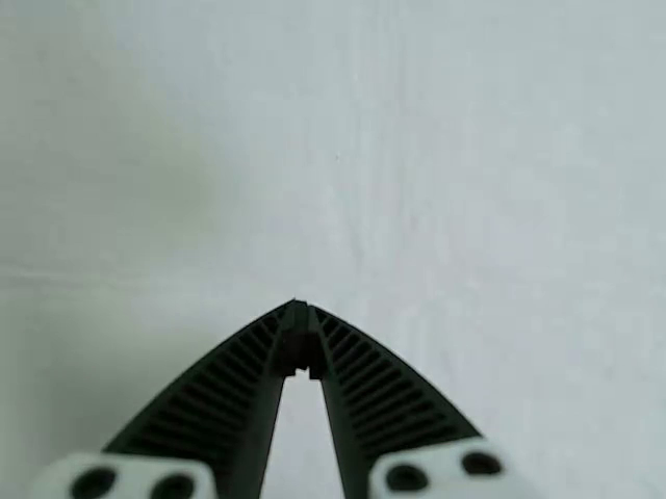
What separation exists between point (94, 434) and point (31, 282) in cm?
7.4

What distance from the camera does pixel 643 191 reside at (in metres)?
0.171

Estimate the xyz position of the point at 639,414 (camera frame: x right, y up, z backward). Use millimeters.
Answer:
(121, -65, -185)

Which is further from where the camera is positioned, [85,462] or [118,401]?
[118,401]

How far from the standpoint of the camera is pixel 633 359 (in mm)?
181

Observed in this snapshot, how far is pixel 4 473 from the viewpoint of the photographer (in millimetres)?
225

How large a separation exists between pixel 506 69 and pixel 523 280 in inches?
3.08

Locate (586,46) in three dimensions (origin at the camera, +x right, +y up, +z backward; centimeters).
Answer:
(8.9, 7.1, -16.5)

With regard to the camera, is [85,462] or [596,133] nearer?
[85,462]

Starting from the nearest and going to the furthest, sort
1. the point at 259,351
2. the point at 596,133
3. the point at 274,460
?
the point at 259,351 < the point at 596,133 < the point at 274,460

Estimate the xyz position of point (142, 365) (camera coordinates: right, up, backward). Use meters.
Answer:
(-0.083, -0.050, -0.206)

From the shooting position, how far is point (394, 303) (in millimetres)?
188

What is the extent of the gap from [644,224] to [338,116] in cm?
11.9

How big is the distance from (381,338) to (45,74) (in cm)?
17.2

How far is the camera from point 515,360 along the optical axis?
0.612ft

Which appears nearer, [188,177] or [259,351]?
[259,351]

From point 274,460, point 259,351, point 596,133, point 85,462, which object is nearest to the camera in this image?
point 85,462

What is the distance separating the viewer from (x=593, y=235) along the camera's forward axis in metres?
0.175

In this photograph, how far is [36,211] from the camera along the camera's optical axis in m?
0.199

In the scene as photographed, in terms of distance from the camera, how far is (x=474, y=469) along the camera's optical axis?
0.078 m

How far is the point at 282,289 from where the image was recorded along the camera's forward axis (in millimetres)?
193

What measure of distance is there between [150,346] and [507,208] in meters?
0.158

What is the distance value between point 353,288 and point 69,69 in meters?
0.143
